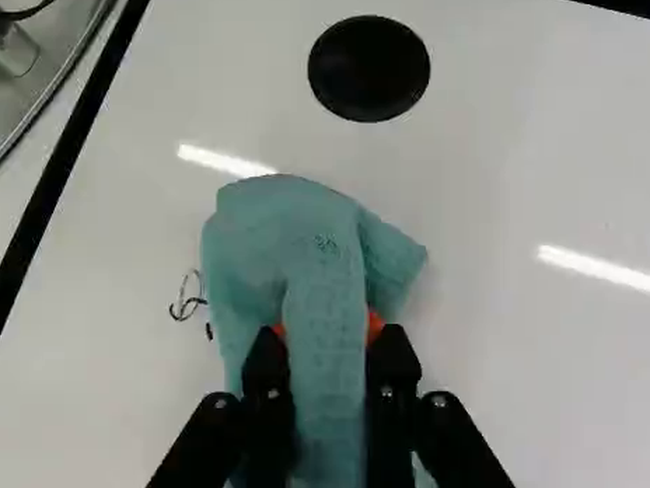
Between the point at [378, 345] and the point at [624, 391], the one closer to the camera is the point at [378, 345].
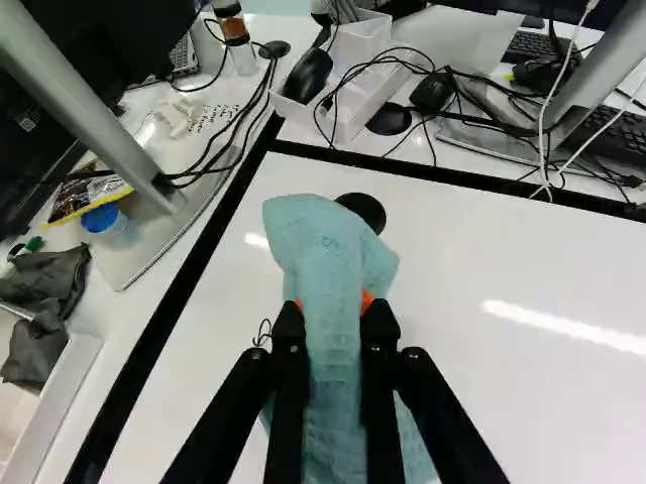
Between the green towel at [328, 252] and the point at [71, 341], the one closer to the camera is the green towel at [328, 252].
